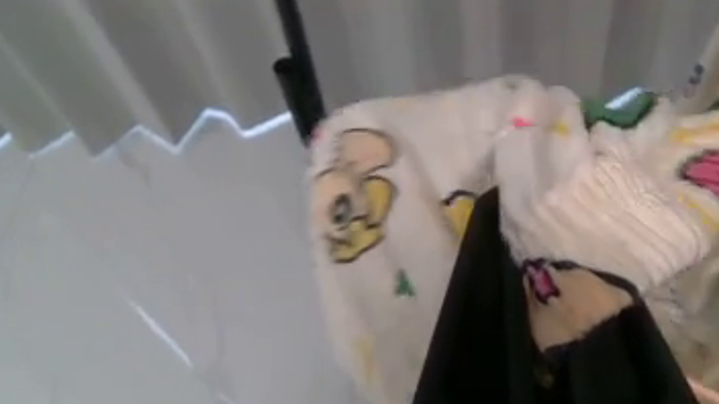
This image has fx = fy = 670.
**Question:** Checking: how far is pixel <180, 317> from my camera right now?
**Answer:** Looks like 1.435 m.

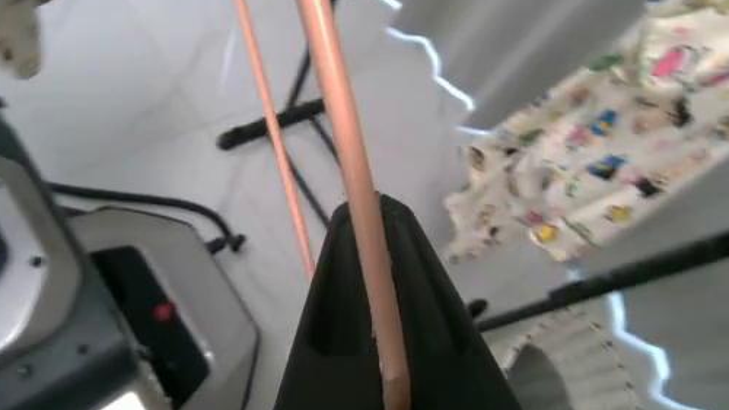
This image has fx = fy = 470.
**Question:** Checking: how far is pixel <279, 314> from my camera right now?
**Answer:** Looks like 1.114 m.

